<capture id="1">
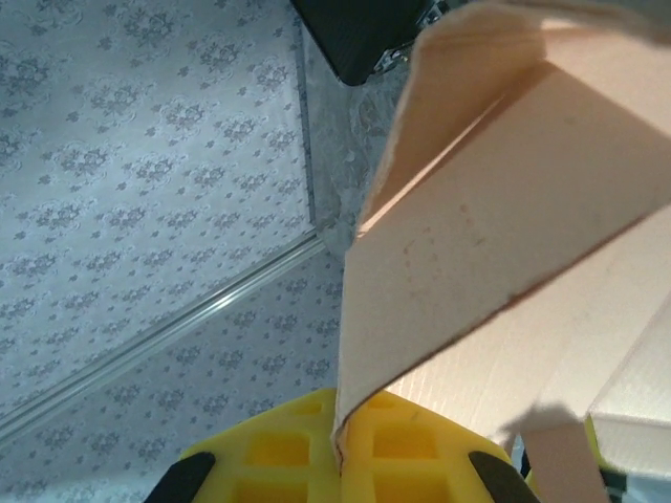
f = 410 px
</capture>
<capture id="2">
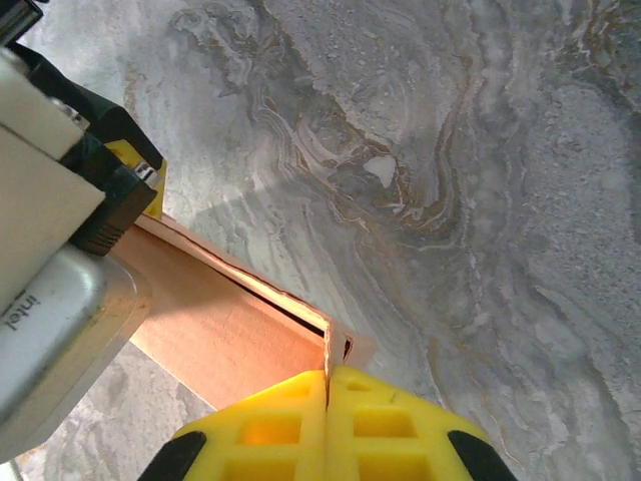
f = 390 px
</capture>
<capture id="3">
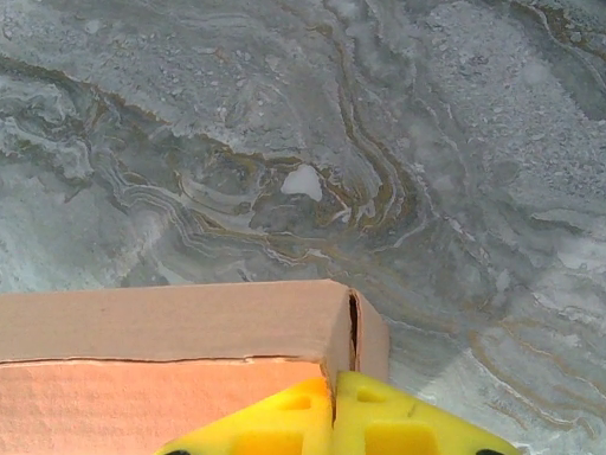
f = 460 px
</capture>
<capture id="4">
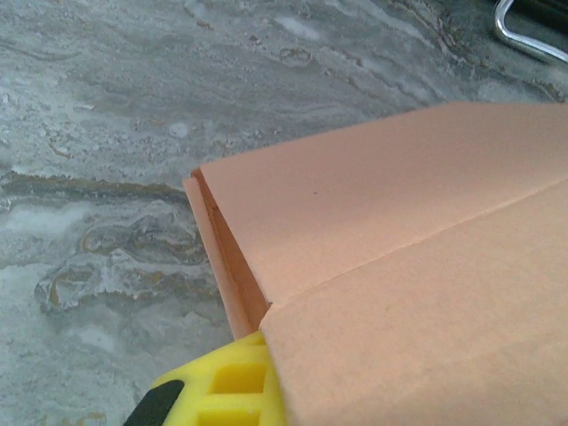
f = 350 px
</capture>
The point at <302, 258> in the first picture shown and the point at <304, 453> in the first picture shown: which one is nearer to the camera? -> The point at <304, 453> in the first picture shown
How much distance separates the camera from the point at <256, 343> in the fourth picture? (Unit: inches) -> 3.0 in
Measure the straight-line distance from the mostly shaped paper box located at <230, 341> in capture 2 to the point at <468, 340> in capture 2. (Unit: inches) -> 5.4 in
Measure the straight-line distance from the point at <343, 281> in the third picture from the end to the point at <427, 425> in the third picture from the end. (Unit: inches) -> 6.4 in
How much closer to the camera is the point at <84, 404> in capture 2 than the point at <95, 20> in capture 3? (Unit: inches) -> 2.2 in
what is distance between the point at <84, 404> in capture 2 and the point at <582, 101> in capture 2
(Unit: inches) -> 13.9 in
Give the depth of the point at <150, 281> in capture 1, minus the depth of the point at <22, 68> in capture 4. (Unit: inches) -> 20.2 in
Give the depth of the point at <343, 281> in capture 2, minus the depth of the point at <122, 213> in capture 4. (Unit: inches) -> 2.0 in
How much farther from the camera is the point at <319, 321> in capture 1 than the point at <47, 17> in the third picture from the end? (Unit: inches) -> 19.6 in
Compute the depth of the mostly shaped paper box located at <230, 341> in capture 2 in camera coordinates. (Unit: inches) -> 4.8 in
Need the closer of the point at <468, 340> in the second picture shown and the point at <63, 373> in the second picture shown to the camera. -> The point at <63, 373> in the second picture shown
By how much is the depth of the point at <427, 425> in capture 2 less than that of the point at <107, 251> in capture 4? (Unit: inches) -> 4.1 in
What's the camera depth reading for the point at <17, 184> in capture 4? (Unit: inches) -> 6.9 in
